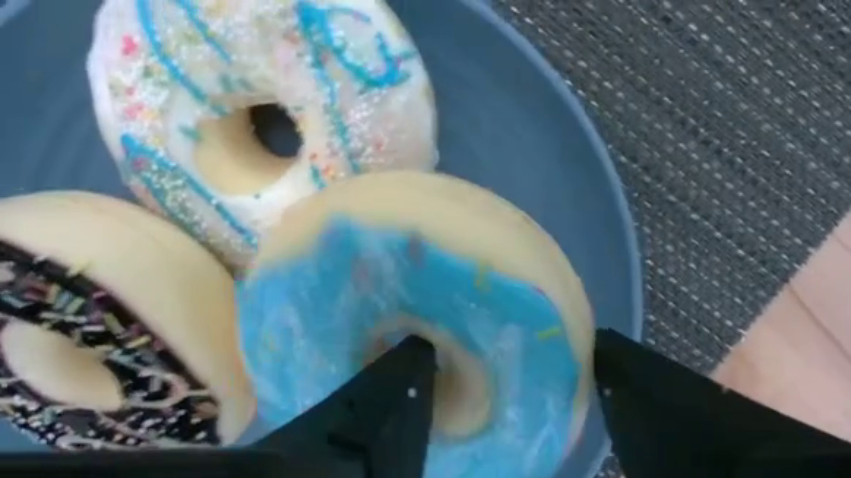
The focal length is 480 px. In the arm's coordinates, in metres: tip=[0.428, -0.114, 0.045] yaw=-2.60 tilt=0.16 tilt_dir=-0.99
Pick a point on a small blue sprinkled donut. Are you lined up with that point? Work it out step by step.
Small blue sprinkled donut: pixel (398, 256)
Going straight down, the gripper lands at: (515, 347)
Offset right in the image: about -0.024 m
Offset up in the image: about 0.024 m
Image right, in the arm's axes = (cos(yaw), sin(yaw)) = (cos(-2.60), sin(-2.60)) = (-0.857, -0.516)
Image up, in the arm's axes = (-sin(yaw), cos(yaw)) = (0.516, -0.857)
Move = offset right * image right + offset up * image up = -0.024 * (-0.857, -0.516) + 0.024 * (0.516, -0.857) = (0.033, -0.008) m
New position = tip + move = (0.428, -0.114) + (0.033, -0.008) = (0.461, -0.122) m
Length of the move = sqrt(0.033^2 + (-0.008)^2) = 0.034 m
Lined up (within 0.02 m)? 0.034 >= 0.02, so no
